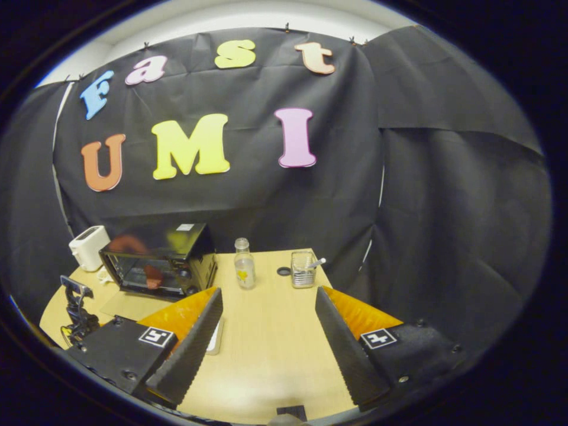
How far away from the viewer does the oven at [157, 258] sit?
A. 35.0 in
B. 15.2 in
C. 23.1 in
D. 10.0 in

B

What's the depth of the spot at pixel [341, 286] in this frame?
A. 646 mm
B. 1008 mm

B

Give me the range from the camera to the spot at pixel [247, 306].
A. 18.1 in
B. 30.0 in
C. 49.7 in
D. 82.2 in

A

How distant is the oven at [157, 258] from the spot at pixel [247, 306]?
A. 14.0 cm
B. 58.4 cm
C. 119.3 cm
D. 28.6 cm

D

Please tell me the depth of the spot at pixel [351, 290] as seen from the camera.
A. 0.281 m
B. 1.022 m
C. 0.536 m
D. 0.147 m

B

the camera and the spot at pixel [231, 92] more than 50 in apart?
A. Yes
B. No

B

